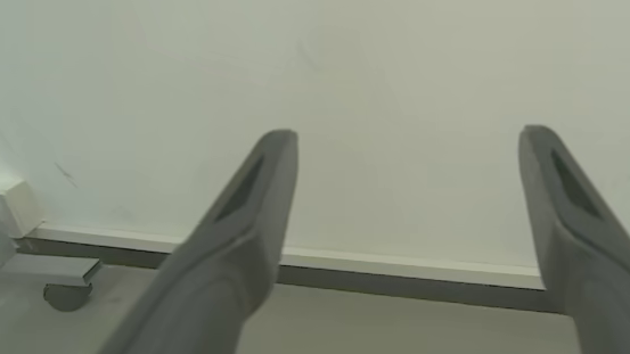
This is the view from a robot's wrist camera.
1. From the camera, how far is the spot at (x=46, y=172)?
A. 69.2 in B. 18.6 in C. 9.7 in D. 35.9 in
D
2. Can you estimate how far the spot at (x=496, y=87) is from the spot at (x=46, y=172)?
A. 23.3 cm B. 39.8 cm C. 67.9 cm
C
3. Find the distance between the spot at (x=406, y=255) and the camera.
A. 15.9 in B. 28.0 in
B
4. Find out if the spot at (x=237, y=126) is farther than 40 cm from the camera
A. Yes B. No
A
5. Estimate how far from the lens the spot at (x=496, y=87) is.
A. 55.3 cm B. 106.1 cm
A
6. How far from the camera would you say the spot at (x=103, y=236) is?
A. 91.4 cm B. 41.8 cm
A
